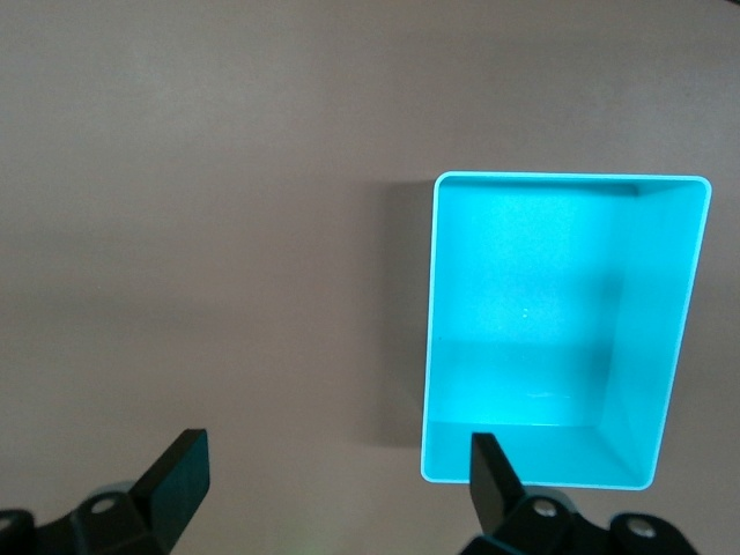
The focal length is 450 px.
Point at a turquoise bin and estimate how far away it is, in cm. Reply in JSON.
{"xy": [561, 282], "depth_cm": 50.8}
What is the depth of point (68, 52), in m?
0.483
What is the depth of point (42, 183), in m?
0.519
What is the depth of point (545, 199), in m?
0.489
